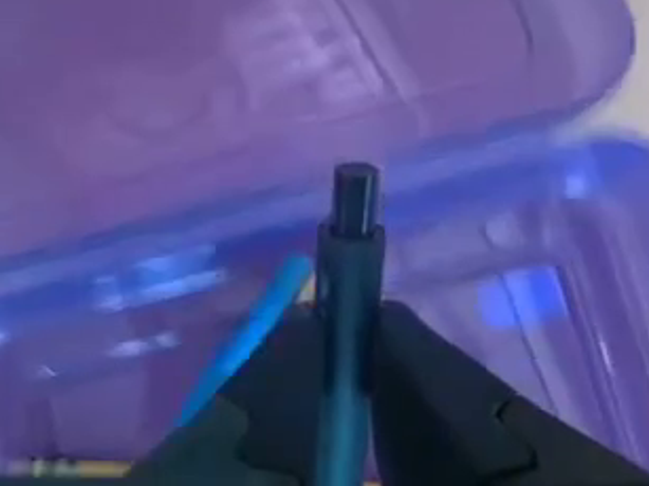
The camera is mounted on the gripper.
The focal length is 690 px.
<question>How far off is the black pen at [345, 275] from whoever took this picture? A rough figure will do. Answer in a sentence.</question>
<answer>From the lens, the black pen at [345, 275] is about 0.10 meters away.</answer>
<question>Compute the norm of the vector from the black pen at [345, 275] to the point at [20, 430]. A rough figure will do. Answer in a sentence.</question>
<answer>The segment joining the black pen at [345, 275] and the point at [20, 430] has a length of 0.15 meters.</answer>
<question>Range to the point at [432, 396]? A rough figure will do. Answer in a sentence.</question>
<answer>From the lens, the point at [432, 396] is about 0.08 meters away.</answer>
<question>Quick sanity check: the point at [531, 432] more than 0.1 meters out from the camera?</question>
<answer>nope</answer>
<question>distance camera the point at [305, 457]
A rough figure will do. Answer in a sentence.</question>
<answer>The camera depth at the point at [305, 457] is 0.06 meters.</answer>
